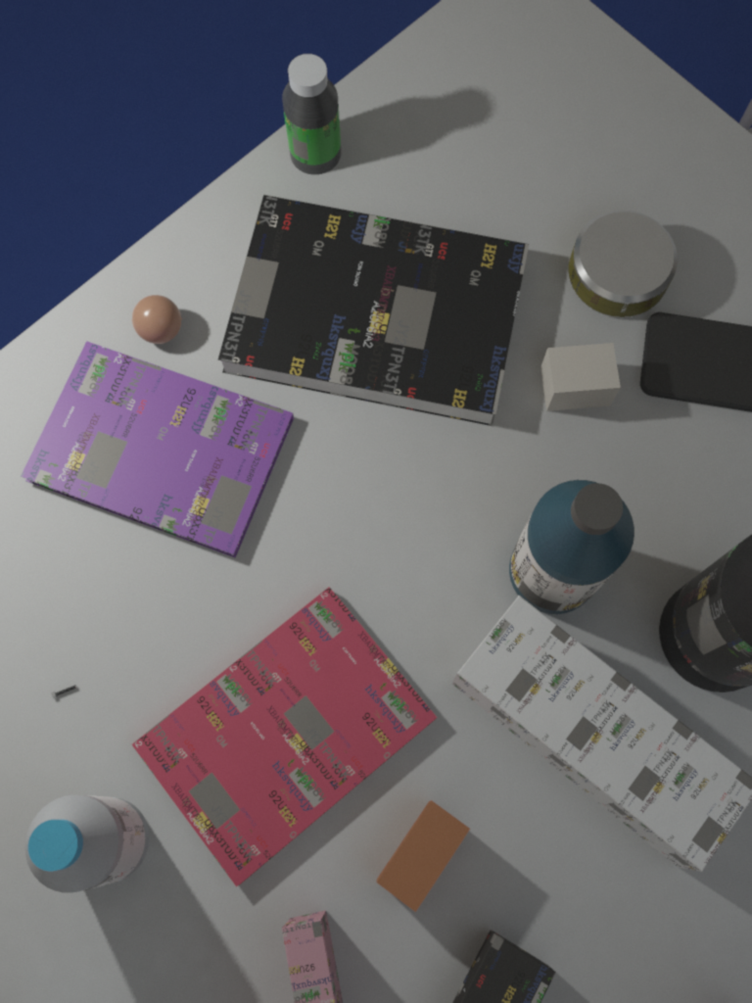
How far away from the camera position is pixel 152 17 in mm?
1838

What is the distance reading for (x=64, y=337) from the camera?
88.8 centimetres

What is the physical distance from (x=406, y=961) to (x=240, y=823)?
0.152 meters

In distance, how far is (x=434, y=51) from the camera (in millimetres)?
967

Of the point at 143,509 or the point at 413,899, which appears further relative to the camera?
the point at 143,509

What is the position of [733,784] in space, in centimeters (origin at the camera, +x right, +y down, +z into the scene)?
(24.3, 19.2, 72.4)

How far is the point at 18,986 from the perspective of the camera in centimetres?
74.7

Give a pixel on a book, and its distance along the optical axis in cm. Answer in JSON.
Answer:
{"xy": [159, 448], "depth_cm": 84.6}

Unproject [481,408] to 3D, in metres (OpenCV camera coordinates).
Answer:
(0.083, -0.073, 0.840)

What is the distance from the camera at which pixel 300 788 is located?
773mm

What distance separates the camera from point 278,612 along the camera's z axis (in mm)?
822

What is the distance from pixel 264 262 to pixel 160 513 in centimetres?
22.6

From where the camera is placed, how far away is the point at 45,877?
66.8 cm

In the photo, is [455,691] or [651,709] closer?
[651,709]

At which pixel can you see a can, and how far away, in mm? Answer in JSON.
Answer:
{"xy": [622, 263], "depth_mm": 867}

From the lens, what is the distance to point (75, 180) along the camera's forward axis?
1.747m

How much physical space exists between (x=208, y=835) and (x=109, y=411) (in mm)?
339

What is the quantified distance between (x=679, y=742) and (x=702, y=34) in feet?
4.916

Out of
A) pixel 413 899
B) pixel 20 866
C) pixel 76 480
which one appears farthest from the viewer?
pixel 76 480
